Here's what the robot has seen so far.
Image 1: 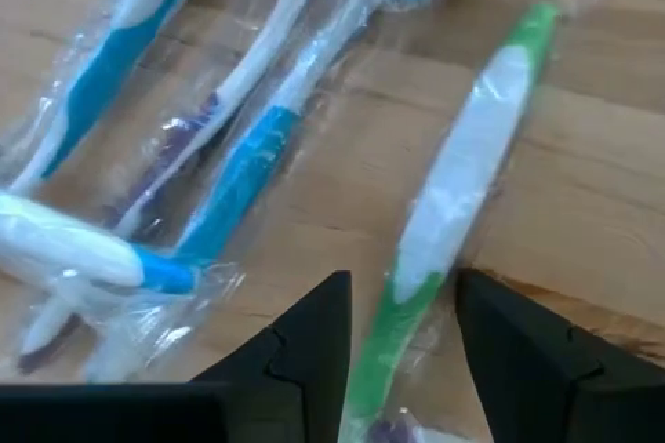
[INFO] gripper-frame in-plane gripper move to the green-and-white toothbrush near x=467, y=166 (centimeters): 1.1 to the right, 3.0 up
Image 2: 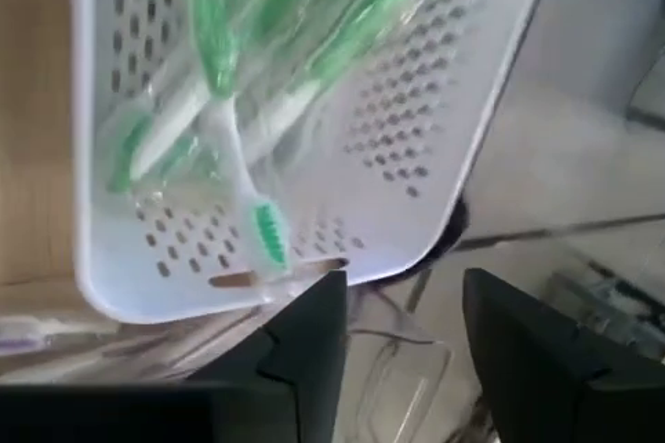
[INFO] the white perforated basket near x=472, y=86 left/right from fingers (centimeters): 3.3 to the right
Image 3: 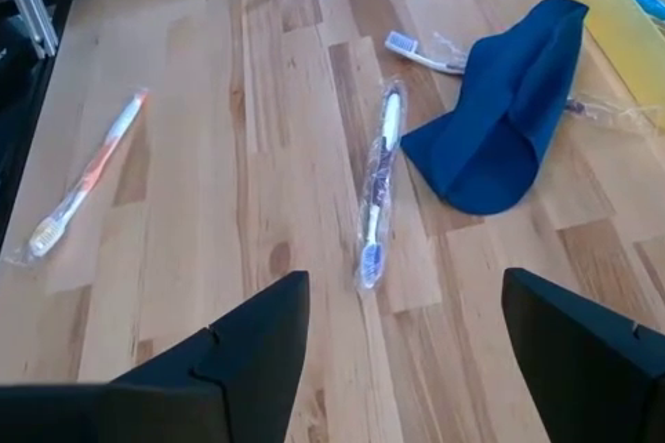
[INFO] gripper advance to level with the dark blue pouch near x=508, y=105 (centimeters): 25.2
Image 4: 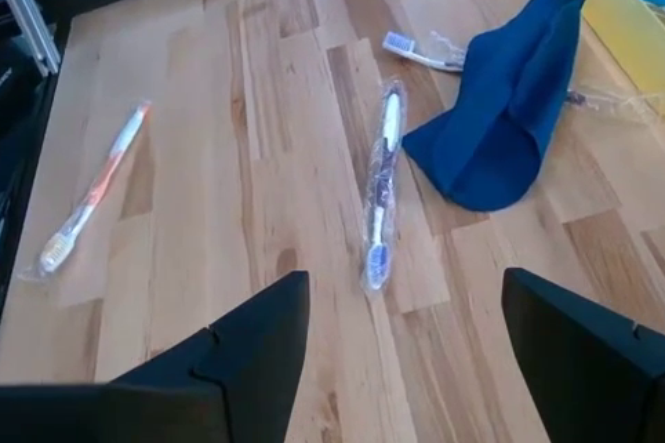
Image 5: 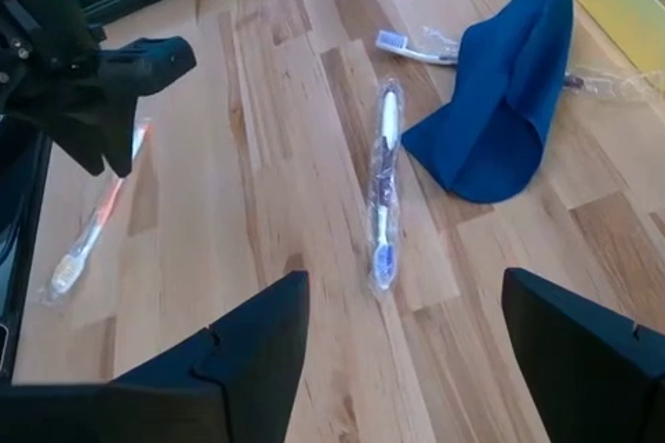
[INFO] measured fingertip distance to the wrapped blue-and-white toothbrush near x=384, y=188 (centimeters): 23.7
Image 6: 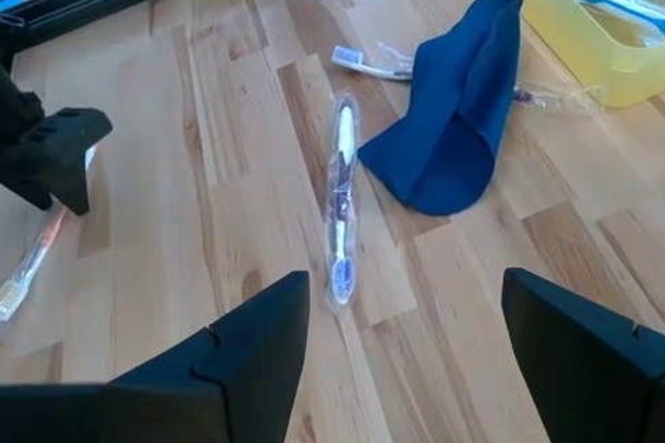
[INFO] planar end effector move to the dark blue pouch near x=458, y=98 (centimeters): 5.7 to the right, 1.4 up
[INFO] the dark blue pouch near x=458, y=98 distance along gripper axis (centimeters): 25.9
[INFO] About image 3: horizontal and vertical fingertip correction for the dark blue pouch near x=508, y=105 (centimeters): 9.3 to the right, 1.0 up
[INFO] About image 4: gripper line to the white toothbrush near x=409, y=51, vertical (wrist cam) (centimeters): 4.7 up
